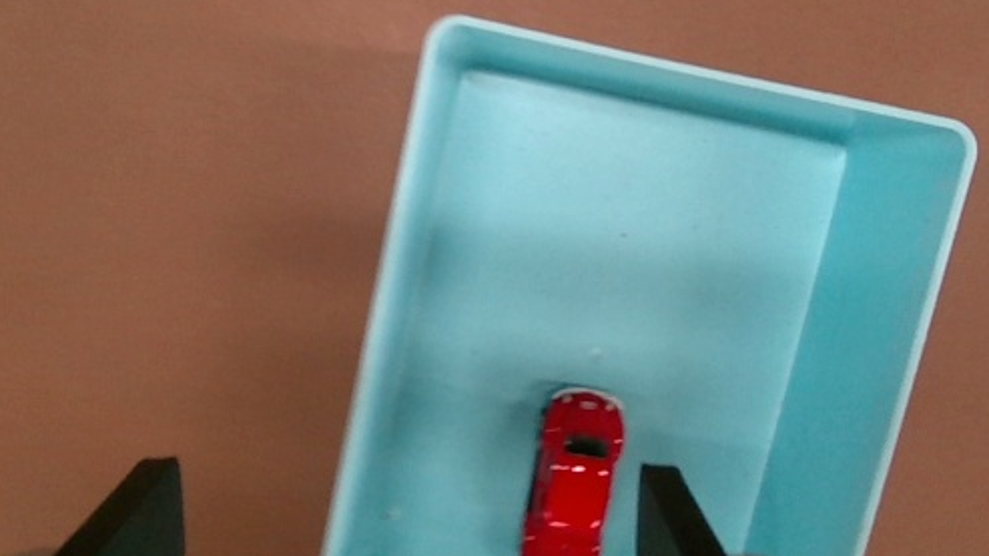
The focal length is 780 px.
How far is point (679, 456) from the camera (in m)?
0.446
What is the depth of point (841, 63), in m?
0.421
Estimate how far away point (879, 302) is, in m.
0.370
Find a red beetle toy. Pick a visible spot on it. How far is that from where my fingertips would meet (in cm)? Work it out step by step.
Where the fingertips would meet: pixel (417, 484), depth ≈ 16.4 cm
Red beetle toy: pixel (580, 444), depth ≈ 40.1 cm
Ahead = object depth − fingertip depth = 40.1 − 16.4 = 23.7 cm
Right of the fingertips ≈ 6.9 cm
Down from the fingertips ≈ 6.6 cm
Distance = √(ahead² + right² + down²) = √(23.7² + 6.9² + 6.6²) = 25.6 cm
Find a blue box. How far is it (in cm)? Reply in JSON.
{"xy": [711, 247], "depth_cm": 43.3}
